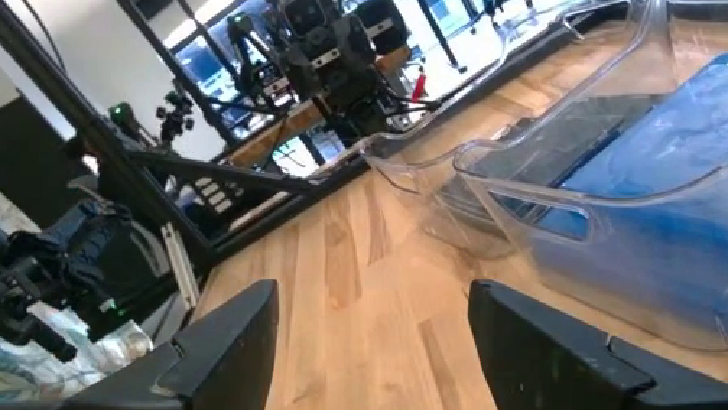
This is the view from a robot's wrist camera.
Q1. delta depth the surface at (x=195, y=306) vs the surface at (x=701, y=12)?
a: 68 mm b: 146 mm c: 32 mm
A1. b

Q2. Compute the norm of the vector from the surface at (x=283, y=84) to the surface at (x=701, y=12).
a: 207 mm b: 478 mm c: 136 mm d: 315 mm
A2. b

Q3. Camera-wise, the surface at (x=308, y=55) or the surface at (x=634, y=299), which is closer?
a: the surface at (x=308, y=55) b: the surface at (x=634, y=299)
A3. b

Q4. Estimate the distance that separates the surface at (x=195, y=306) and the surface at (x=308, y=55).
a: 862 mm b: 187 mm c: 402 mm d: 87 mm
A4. c

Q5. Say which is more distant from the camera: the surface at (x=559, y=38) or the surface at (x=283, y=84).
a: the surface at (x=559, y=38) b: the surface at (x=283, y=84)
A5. a

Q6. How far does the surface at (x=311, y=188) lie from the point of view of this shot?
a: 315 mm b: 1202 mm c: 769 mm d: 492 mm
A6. c

